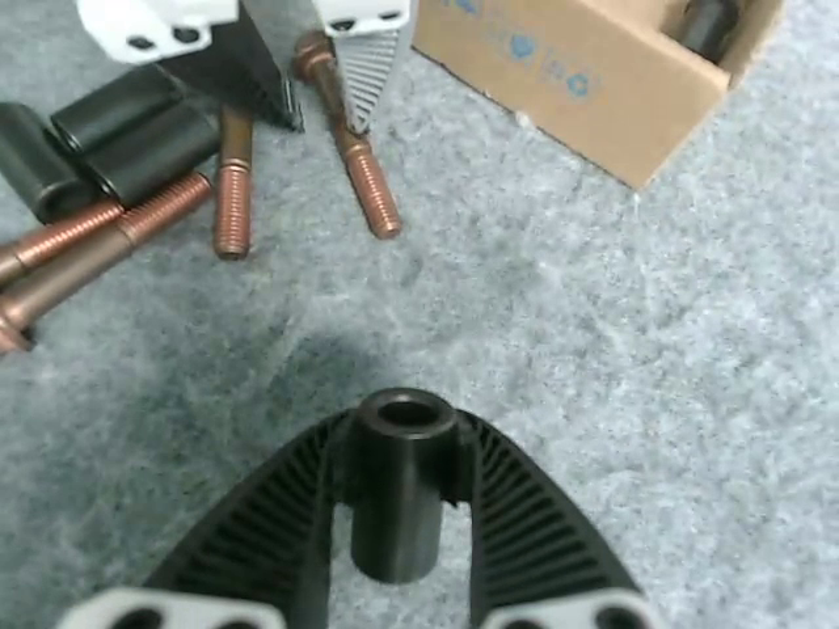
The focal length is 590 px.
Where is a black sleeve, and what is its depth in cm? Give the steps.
Position in the image: (397, 497)
Edge pixels: (396, 584), (414, 389)
Size in pixels = sqrt((414 - 396)^2 + (584 - 389)^2) = 196 px
Actual size ≈ 3.8 cm
Distance = focal length * actual size / size in pixels = 590 * 3.8 / 196 = 11.4 cm
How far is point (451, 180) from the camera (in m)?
0.199
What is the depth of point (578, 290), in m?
0.189
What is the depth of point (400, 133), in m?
0.203
